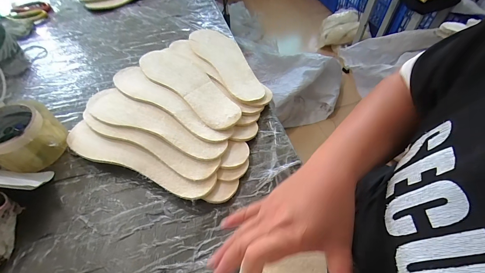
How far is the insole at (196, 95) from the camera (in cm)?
47.7
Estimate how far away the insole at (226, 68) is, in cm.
53.5
